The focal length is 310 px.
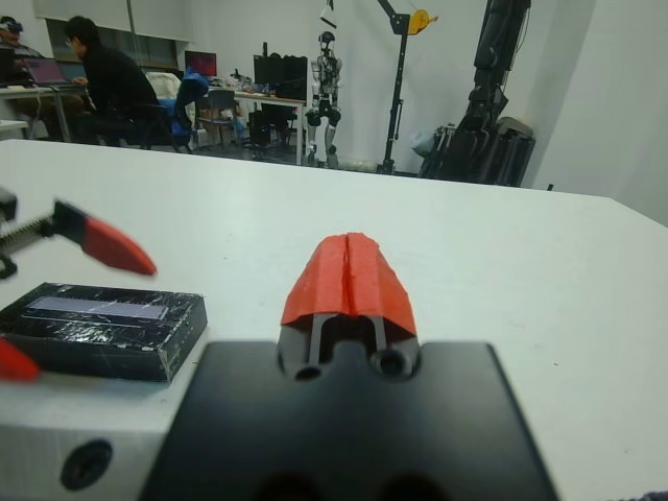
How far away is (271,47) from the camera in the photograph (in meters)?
3.188

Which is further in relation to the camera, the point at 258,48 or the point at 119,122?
the point at 258,48

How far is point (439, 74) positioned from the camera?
2.742 metres

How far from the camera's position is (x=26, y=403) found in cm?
16.0

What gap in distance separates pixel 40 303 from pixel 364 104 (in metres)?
3.176

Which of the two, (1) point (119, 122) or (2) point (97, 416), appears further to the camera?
(1) point (119, 122)

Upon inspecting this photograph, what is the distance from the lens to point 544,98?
2.464 m

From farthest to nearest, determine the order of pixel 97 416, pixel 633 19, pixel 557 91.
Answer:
pixel 557 91 → pixel 633 19 → pixel 97 416

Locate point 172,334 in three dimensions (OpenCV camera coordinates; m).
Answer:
(-0.096, 0.036, 0.174)

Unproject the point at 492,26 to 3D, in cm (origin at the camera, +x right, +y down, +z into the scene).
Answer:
(69.4, -114.6, 144.3)

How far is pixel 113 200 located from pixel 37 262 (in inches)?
6.56

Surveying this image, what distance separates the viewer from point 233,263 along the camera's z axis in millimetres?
303

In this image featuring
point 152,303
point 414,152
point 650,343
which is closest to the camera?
point 152,303

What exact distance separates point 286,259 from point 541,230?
400 mm

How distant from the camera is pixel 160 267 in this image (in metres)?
0.284

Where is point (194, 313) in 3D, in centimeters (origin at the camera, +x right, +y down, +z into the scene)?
(-9.5, 2.7, 19.7)

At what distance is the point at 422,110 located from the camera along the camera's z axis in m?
2.894

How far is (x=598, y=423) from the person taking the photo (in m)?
0.188

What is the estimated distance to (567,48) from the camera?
7.140 feet

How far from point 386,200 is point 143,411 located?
44.3cm

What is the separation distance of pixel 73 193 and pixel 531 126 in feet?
10.358

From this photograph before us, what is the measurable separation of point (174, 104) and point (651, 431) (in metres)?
3.013

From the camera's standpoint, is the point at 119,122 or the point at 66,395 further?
the point at 119,122
